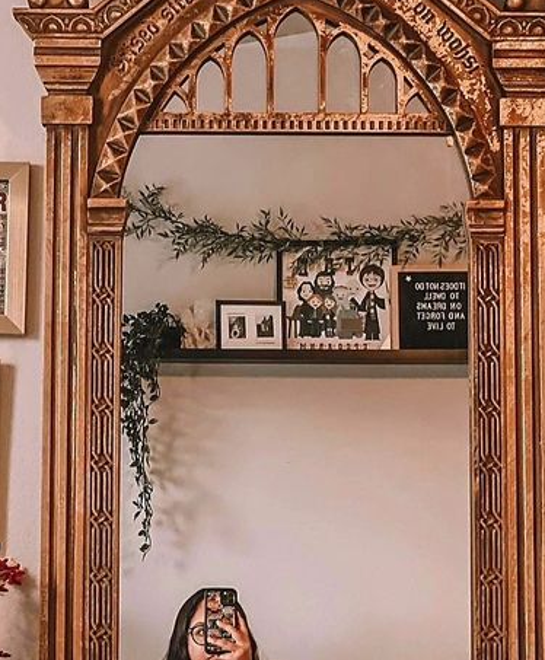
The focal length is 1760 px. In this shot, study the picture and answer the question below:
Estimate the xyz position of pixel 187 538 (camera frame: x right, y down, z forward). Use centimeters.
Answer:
(-12, 29, 241)

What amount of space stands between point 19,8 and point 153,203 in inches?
14.9

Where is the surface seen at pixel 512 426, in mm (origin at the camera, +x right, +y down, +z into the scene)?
(333, 134, 2445)

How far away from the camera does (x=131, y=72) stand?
8.19 ft

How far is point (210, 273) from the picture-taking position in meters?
2.44

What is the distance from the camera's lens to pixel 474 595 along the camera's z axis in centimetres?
241

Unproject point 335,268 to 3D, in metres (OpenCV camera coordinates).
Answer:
(0.09, -0.08, 2.45)

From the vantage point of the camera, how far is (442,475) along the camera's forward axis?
8.01ft

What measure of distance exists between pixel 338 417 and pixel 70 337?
0.39 meters

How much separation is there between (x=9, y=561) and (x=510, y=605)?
0.71 metres

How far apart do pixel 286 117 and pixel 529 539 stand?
68cm

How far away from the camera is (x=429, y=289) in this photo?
8.09ft

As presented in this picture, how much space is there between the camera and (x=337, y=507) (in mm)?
2426

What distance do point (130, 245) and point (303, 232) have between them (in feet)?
0.80

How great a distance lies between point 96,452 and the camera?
2.43 metres

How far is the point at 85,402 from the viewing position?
244 centimetres

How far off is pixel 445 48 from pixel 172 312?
538 millimetres

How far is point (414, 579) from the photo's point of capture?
7.93 feet
